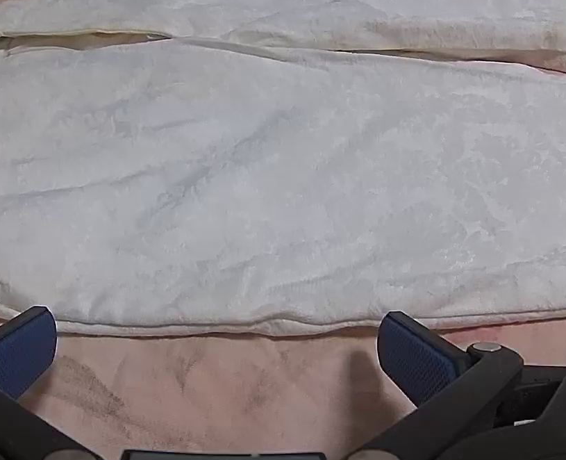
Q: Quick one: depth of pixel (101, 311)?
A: 16.9 cm
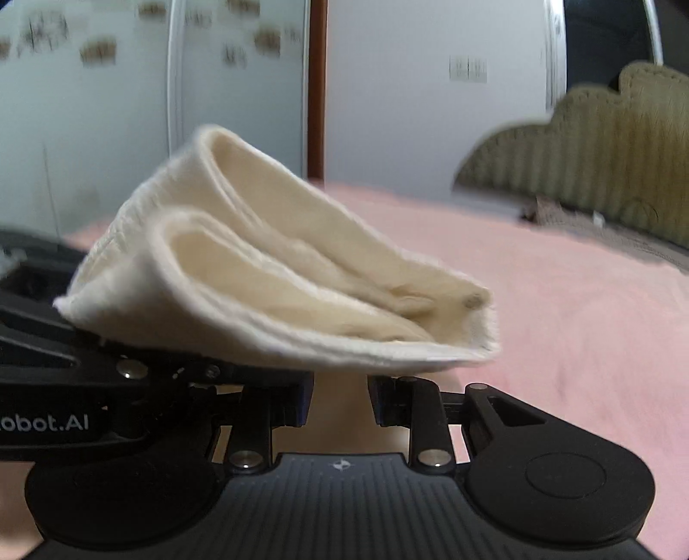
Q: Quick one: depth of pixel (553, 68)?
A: 88.0 cm
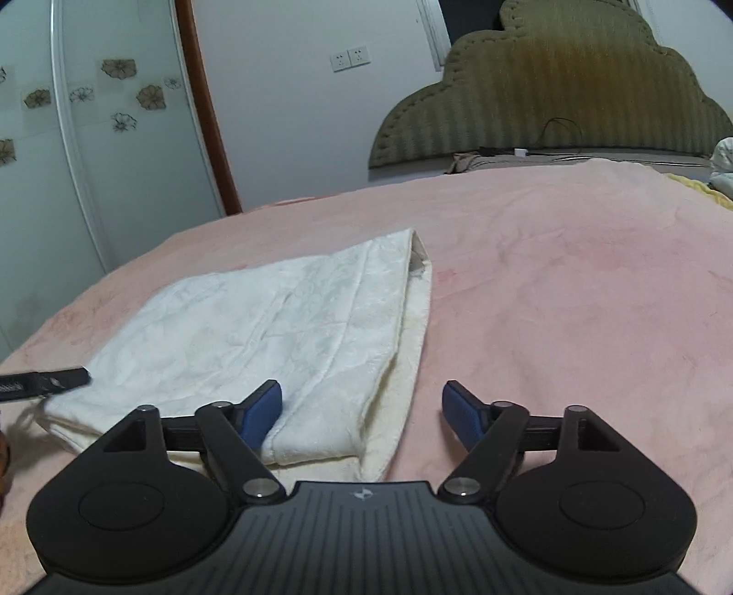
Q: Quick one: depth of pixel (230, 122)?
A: 143.6 cm
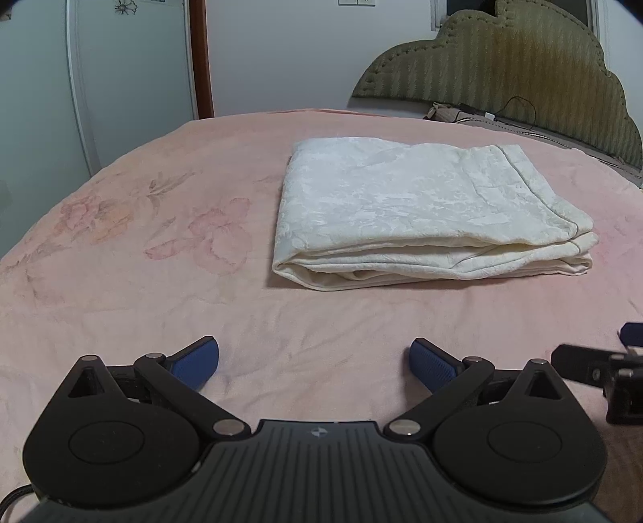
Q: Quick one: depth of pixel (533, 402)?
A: 6.1 cm
